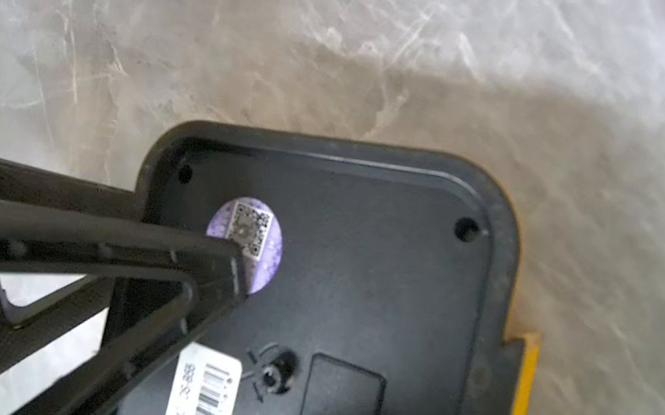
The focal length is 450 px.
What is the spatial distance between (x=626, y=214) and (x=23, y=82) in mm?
250

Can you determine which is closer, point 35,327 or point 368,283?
point 368,283

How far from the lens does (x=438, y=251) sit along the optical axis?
97 mm

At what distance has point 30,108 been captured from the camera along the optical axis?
21.1 cm

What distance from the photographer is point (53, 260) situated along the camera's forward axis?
8.2 cm

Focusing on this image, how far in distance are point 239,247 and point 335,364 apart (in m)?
0.035

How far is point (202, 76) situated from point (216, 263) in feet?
0.306

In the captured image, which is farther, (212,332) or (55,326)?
(55,326)

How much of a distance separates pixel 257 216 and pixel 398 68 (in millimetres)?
67

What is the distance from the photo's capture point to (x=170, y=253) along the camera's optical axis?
99mm

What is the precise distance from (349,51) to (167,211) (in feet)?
0.251

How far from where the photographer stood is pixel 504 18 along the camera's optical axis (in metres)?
0.136

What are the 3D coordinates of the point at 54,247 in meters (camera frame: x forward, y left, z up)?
(0.083, 0.053, -0.007)

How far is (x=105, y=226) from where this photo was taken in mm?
88

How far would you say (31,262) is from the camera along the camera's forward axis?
3.11 inches

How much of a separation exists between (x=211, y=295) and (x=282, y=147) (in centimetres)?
3.7

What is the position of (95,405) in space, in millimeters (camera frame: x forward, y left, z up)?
(90, 50, -39)

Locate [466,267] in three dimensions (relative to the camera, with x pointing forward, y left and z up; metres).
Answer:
(0.094, -0.028, -0.012)

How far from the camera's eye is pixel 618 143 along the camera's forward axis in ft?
0.395

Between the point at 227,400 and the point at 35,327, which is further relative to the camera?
the point at 35,327

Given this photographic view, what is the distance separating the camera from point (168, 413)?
114 millimetres
